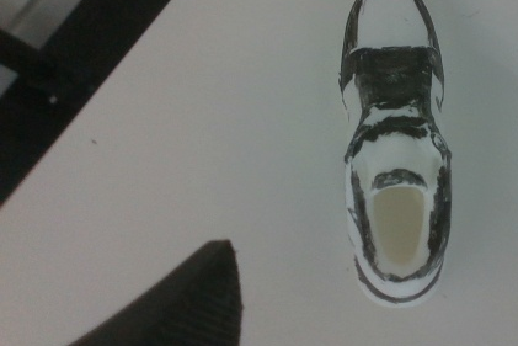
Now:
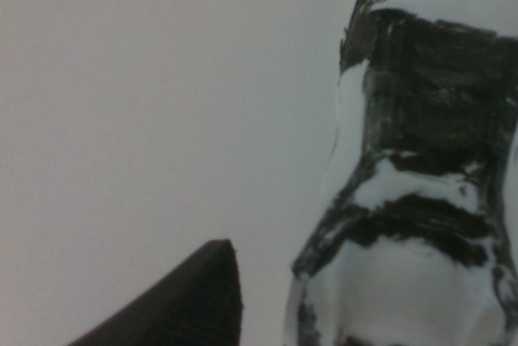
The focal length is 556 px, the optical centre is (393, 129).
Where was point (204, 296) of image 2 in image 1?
on the gripper
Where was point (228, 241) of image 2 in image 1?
on the gripper
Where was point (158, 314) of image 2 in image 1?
on the gripper
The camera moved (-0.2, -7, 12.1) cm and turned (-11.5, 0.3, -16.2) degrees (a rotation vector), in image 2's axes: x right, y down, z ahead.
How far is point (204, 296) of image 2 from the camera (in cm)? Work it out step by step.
In image 1: it moves with the camera, so can't triangulate
Estimated depth ≈ 9.9 cm
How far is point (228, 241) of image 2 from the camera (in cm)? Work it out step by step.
In image 1: it moves with the camera, so can't triangulate
Estimated depth ≈ 11.4 cm
